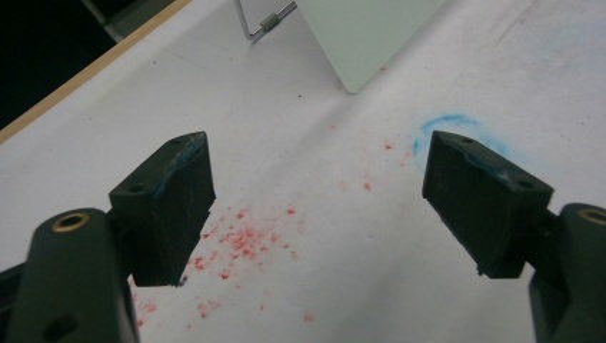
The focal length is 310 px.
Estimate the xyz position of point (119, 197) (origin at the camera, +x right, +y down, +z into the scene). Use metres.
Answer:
(-0.044, 0.006, 0.073)

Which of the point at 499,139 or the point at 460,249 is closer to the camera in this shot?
the point at 460,249

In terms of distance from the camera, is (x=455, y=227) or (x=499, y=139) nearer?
(x=455, y=227)

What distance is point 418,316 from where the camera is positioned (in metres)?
0.134

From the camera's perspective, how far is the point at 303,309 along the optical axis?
0.150 metres

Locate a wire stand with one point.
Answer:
(267, 22)

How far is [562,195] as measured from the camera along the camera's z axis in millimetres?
143

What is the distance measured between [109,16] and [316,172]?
1.712m

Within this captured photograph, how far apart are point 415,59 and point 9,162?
1.319 ft

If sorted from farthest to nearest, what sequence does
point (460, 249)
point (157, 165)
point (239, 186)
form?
point (239, 186) > point (460, 249) > point (157, 165)

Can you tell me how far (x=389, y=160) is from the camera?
18.2 cm

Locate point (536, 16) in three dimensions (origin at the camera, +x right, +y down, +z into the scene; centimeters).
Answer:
(15.9, -10.6, 20.9)

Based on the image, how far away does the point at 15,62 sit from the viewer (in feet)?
4.262

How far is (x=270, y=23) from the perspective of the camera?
31.0 centimetres

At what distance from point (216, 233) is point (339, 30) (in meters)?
0.155

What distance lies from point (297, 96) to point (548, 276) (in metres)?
0.199

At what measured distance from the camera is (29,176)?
29.2cm

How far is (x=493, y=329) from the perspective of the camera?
0.123 m
